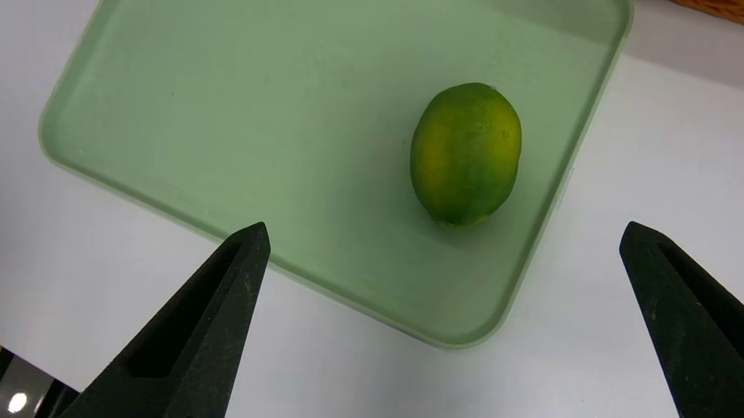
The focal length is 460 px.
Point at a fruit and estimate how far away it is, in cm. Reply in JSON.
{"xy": [464, 153], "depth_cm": 24.5}
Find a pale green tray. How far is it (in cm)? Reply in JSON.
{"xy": [237, 106], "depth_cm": 34.1}
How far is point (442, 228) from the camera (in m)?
0.30
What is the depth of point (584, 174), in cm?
29.8
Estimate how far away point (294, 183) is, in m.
0.33
